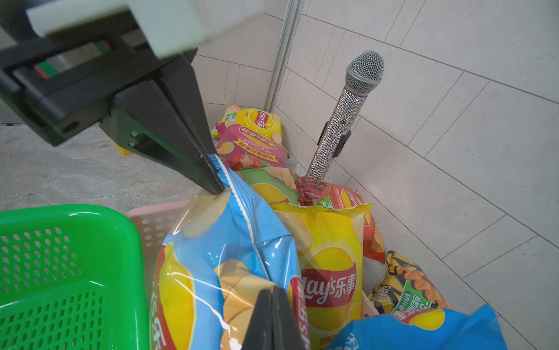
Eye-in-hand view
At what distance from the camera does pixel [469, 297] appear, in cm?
About 33.4 centimeters.

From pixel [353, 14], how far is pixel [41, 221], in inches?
About 24.8 inches.

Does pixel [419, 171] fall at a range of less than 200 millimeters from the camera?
Nope.

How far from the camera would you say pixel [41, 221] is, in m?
About 0.205 meters.

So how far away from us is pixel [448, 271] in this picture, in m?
About 0.354 meters.

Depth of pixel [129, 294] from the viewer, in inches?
About 6.9 inches.

